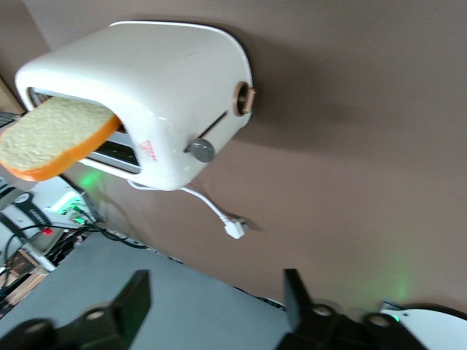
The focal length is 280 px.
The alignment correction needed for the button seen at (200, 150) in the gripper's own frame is 0.023 m left and 0.063 m up.
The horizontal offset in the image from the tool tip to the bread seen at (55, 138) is 0.160 m left.
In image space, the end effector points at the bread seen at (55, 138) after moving up.
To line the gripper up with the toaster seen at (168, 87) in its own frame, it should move 0.049 m left and 0.117 m up.
